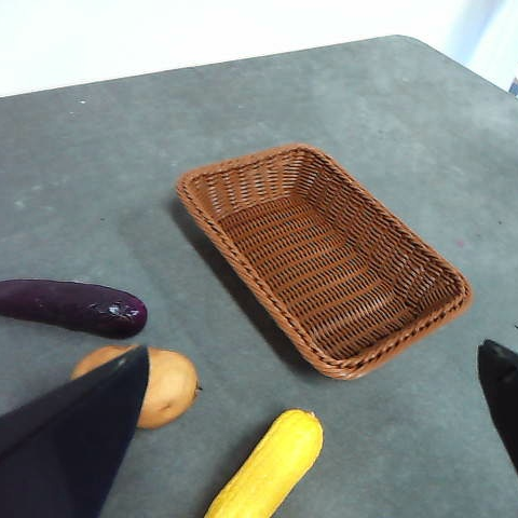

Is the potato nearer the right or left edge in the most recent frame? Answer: left
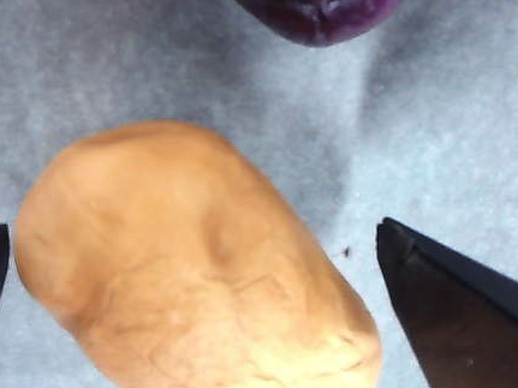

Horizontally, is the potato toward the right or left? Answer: left
